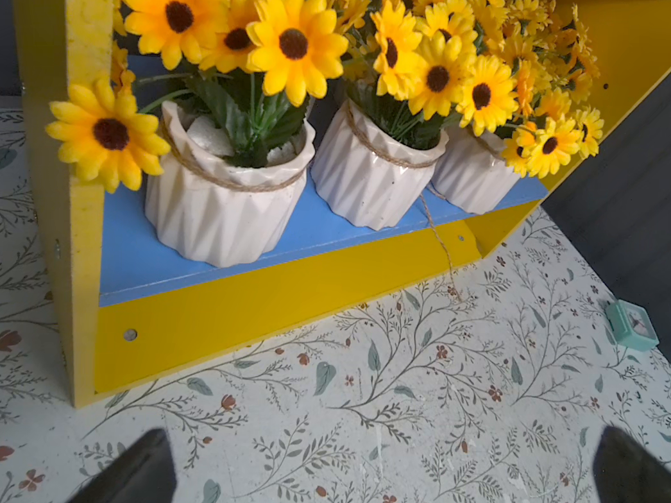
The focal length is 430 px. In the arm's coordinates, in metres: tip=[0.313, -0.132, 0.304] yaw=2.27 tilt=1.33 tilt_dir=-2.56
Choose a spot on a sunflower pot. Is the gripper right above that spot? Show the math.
Sunflower pot: pixel (217, 208)
Where the gripper would land: below the image
Offset right in the image: about -0.055 m
Offset up in the image: about 0.135 m
Image right, in the arm's axes = (cos(yaw), sin(yaw)) = (cos(2.27), sin(2.27)) = (-0.644, 0.765)
Image up, in the arm's axes = (-sin(yaw), cos(yaw)) = (-0.765, -0.644)
Move = offset right * image right + offset up * image up = -0.055 * (-0.644, 0.765) + 0.135 * (-0.765, -0.644) = (-0.068, -0.129) m
Goal = tip + move = (0.313, -0.132) + (-0.068, -0.129) = (0.245, -0.261) m
Length of the move = sqrt((-0.068)^2 + (-0.129)^2) = 0.146 m
Lined up (within 0.02 m)? 0.146 >= 0.02, so no
